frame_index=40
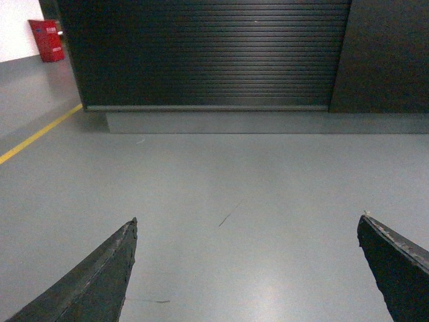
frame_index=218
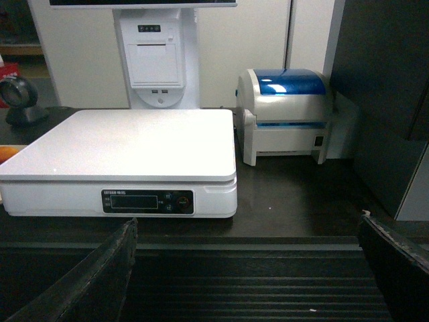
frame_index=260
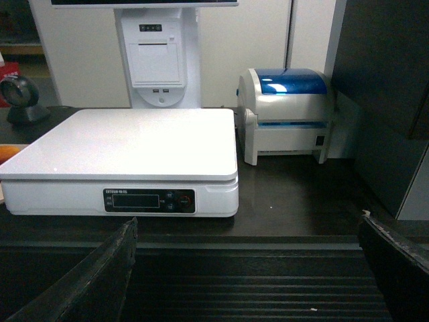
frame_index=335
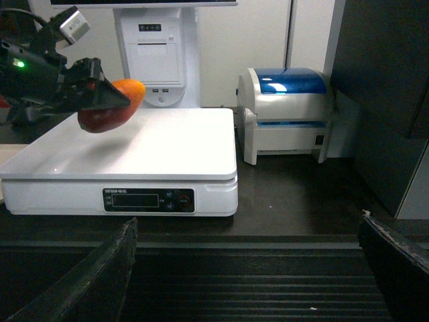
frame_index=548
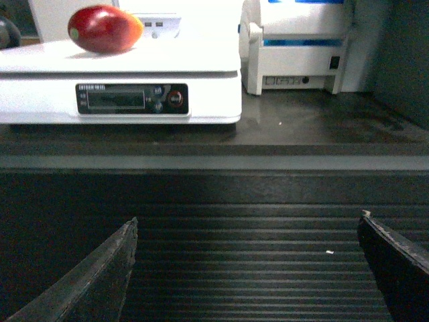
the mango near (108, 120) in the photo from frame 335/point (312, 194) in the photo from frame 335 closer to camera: mango near (108, 120) in the photo from frame 335
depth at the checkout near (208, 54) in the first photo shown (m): 1.40
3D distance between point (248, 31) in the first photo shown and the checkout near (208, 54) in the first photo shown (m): 0.23
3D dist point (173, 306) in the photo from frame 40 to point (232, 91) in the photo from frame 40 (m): 1.11
